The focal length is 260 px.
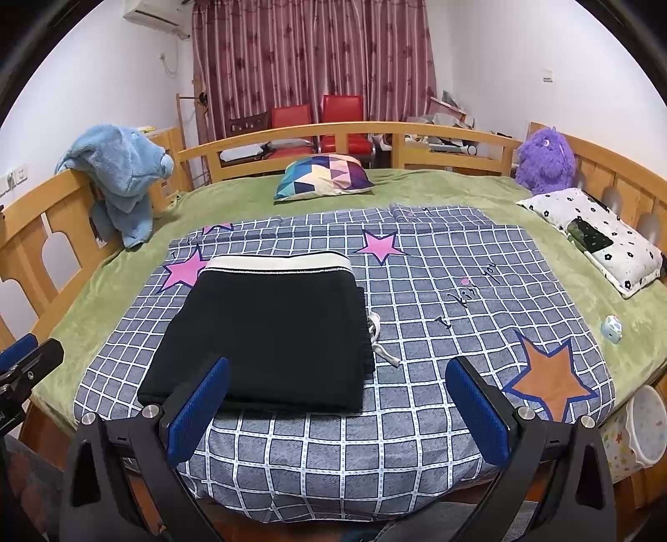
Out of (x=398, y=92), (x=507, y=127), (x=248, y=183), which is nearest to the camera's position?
(x=248, y=183)

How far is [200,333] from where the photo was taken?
334 millimetres

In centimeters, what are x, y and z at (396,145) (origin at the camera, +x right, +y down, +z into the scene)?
(28.3, -67.6, 110.0)

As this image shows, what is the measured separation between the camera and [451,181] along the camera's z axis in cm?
103.7

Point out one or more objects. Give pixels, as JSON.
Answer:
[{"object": "dotted pillow", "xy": [595, 238]}, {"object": "white drawstring", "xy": [379, 349]}, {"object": "purple plush toy", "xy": [544, 159]}]

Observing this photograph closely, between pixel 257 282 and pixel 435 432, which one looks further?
pixel 257 282

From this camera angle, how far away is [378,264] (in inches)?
21.22

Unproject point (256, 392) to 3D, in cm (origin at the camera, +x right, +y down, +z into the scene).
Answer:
(-9.5, 12.5, 27.0)

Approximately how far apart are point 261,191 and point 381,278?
745 mm

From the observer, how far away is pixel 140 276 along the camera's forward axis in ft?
1.87

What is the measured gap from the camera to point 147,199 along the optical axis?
0.78 m

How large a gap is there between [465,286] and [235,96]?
2645mm

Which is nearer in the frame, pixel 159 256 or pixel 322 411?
pixel 322 411

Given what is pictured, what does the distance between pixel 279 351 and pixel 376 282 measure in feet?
0.83

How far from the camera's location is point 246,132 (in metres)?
2.08

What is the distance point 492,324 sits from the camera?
1.247 feet

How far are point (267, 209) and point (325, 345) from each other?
0.68m

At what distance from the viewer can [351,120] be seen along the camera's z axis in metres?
1.98
